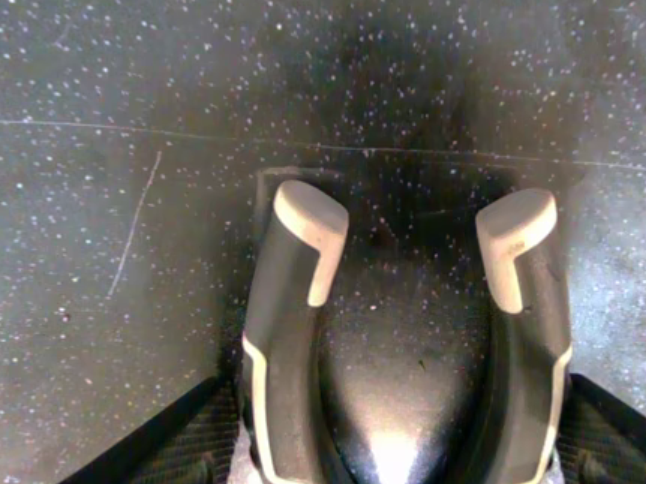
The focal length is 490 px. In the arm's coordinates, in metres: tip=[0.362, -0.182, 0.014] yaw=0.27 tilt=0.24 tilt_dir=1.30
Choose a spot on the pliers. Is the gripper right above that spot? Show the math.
Pliers: at (498, 466)
Going straight down, the gripper lands at: (382, 401)
Error right in the image: about 0.020 m
Error up in the image: about -0.006 m
Image right, in the arm's axes = (cos(yaw), sin(yaw)) = (cos(0.27), sin(0.27)) = (0.964, 0.267)
Image up, in the arm's axes = (-sin(yaw), cos(yaw)) = (-0.267, 0.964)
Move = error right * image right + error up * image up = 0.020 * (0.964, 0.267) + (-0.006) * (-0.267, 0.964) = (0.021, 0.000) m
New position = tip + move = (0.362, -0.182) + (0.021, 0.000) = (0.383, -0.182) m
Distance to move = sqrt(0.021^2 + 0.000^2) = 0.021 m
Lined up (within 0.02 m)? 0.021 >= 0.02, so no
